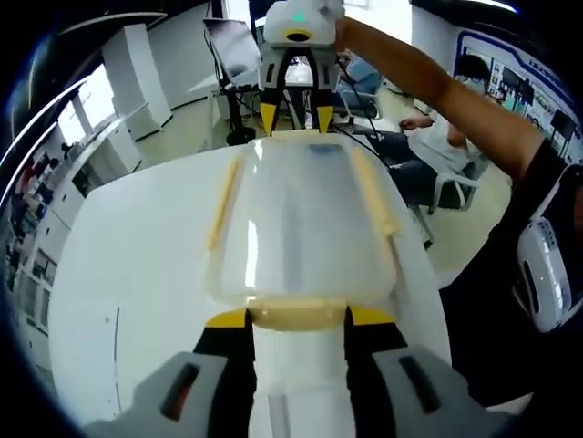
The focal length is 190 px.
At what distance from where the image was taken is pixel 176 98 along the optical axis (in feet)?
10.03

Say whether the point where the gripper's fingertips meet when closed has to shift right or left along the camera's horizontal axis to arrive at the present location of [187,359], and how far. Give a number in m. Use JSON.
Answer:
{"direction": "left", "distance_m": 0.039}

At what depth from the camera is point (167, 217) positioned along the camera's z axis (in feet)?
1.14

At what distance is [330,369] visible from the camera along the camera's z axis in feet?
0.59

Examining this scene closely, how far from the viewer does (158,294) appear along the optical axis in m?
0.25

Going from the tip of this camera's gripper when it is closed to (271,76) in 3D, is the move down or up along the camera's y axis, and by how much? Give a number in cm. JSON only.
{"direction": "up", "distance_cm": 22.8}

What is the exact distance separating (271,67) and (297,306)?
255 millimetres

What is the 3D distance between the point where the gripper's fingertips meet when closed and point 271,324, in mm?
27

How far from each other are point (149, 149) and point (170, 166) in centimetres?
283.7

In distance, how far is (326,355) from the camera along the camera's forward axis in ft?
0.63

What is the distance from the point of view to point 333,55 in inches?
6.72

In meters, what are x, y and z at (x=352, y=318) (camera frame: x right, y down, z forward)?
(0.029, 0.052, 0.088)

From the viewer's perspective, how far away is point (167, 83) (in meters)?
2.69

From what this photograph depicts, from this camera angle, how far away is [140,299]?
0.780ft

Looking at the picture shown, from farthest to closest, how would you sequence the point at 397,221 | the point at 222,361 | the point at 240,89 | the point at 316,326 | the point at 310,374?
the point at 240,89
the point at 397,221
the point at 310,374
the point at 316,326
the point at 222,361

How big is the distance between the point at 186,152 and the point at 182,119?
163.5 cm

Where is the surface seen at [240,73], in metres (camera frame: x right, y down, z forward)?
(-0.166, -0.427, 0.431)

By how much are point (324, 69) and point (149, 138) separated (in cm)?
394.6

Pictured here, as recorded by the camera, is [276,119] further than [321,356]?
Yes

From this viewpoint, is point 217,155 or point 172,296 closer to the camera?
point 172,296

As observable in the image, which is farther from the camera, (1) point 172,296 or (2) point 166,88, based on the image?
(2) point 166,88

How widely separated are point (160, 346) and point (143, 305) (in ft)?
0.28

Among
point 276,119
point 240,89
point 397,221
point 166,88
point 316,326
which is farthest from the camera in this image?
point 166,88

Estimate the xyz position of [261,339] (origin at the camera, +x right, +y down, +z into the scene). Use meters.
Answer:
(-0.044, 0.156, 0.210)

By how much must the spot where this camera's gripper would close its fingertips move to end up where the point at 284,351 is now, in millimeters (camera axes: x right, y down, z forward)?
(-12, 116, 75)

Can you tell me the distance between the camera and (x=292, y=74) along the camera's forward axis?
477 millimetres

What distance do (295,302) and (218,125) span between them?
110.23 inches
